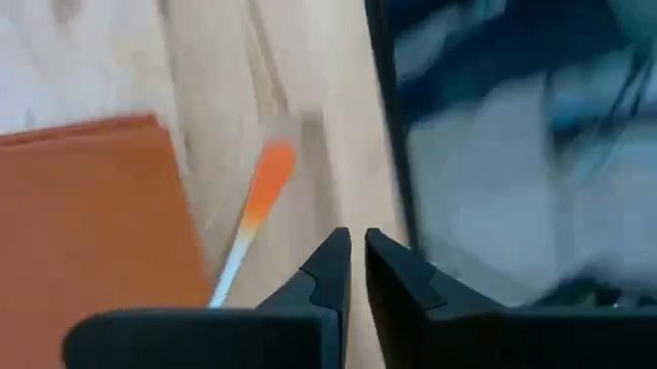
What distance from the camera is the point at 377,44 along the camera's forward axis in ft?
0.796

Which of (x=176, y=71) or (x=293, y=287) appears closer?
(x=293, y=287)

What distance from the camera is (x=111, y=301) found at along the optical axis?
0.498ft

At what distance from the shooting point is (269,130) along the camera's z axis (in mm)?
200

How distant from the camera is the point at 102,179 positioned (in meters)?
0.153

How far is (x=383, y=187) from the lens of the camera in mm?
241

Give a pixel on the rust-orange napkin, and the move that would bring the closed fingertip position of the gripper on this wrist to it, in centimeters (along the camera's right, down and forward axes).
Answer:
[87,221], offset (-12.0, -0.4, 3.9)

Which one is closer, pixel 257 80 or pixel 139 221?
pixel 139 221

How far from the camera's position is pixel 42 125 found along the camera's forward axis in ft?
0.488

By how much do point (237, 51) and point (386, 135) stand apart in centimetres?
11.5

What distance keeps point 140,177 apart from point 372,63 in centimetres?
16.9

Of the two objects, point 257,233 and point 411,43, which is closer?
point 257,233

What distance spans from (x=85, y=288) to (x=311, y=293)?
0.451ft

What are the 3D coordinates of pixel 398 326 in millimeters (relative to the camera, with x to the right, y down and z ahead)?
(15, 30, 72)

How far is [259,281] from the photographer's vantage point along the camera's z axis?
0.194m

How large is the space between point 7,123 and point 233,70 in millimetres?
105

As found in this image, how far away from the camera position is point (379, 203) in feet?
0.782

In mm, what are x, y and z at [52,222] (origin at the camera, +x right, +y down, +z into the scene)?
(-121, 15, 142)
